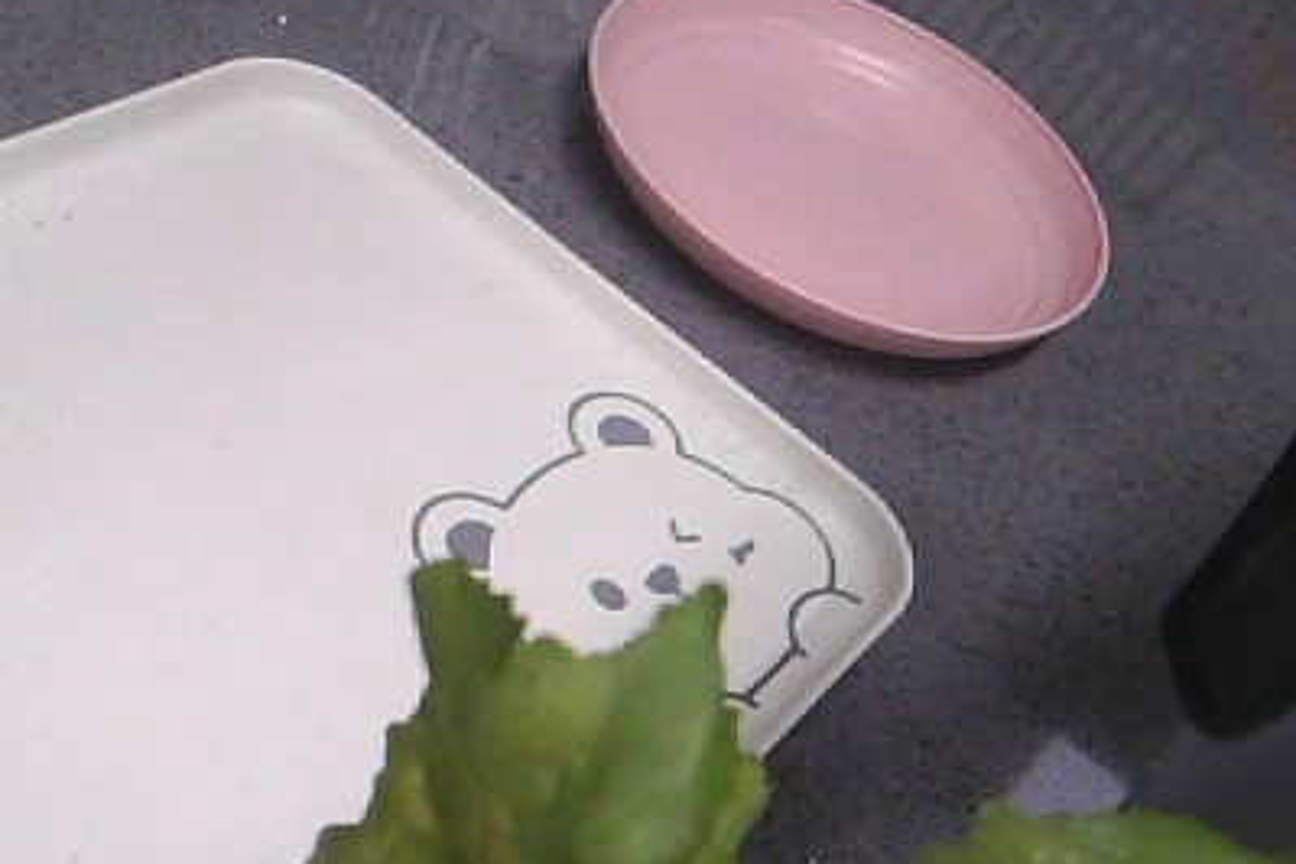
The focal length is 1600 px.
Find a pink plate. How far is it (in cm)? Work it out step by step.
Pixel: (813, 144)
Opposite edges: (592, 42), (1095, 293)
Size in the image = sqrt((1095 - 592)**2 + (293 - 42)**2) = 562 px
Real size ~ 19.3 cm
Distance from the camera = focal length * real size / size in the image = 1600 * 19.3 / 562 = 54.9 cm
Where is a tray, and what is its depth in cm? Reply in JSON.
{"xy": [21, 475], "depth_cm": 39.0}
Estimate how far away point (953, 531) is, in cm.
49.2
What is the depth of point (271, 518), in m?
0.407
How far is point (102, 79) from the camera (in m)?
0.500
